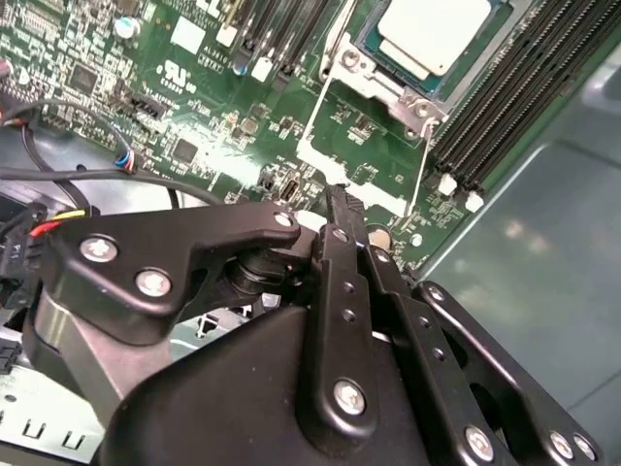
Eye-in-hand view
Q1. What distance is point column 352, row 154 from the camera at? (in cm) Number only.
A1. 21.6

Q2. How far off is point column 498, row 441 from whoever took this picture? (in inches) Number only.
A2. 2.8

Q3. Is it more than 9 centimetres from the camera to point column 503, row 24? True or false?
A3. True.

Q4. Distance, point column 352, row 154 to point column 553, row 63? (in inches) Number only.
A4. 4.4

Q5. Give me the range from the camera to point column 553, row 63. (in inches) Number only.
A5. 7.7

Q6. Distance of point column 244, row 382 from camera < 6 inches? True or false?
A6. True.

